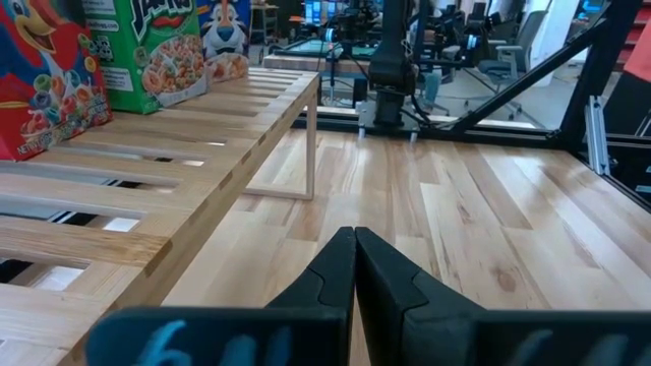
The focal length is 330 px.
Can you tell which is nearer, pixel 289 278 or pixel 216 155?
pixel 216 155

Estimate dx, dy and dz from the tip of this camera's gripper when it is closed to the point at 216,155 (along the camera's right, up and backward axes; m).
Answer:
(-0.066, 0.034, -0.055)

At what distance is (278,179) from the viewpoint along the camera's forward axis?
1.653 feet

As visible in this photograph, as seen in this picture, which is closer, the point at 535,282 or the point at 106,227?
the point at 106,227

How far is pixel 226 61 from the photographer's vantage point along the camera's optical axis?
1.055 ft

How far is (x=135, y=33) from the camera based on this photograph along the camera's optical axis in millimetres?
198

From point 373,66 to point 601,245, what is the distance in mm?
454

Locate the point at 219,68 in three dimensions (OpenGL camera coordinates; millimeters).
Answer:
(-104, 112, -315)

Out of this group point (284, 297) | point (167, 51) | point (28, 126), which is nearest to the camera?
point (284, 297)

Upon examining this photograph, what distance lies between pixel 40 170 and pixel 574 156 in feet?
2.624

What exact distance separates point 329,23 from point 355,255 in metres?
1.639

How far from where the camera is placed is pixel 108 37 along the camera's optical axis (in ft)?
0.640

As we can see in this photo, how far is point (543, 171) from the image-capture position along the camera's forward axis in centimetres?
57.9

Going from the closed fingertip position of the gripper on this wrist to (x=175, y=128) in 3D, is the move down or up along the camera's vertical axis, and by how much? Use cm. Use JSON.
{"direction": "up", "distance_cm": 5.3}

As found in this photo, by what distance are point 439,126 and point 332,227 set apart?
1.327ft

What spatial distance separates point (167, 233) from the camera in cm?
10.9

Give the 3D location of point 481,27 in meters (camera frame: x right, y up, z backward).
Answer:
(0.740, 0.759, -1.574)

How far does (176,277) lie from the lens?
0.113 meters

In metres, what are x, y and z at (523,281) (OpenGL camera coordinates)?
(0.199, -0.098, -0.333)

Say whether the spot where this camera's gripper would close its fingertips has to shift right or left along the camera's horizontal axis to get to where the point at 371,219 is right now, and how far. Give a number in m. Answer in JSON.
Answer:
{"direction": "right", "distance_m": 0.046}

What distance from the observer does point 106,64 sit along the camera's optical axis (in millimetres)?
203

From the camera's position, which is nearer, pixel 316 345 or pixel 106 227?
pixel 316 345

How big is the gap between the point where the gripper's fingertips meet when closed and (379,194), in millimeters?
377

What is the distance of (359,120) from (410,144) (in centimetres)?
12.0

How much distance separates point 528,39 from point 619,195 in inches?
155.27

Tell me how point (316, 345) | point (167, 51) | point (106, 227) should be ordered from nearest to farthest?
point (316, 345) < point (106, 227) < point (167, 51)

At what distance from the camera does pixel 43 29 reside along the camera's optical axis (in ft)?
0.510
